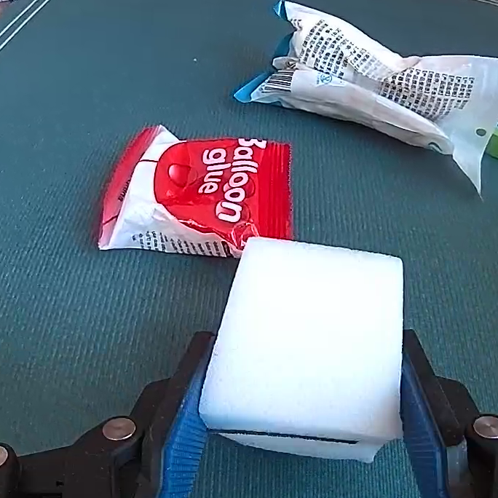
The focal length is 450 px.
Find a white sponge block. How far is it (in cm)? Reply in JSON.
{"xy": [303, 375], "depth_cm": 9.9}
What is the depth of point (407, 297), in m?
0.170
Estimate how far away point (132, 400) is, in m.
0.128
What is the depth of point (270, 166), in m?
0.174
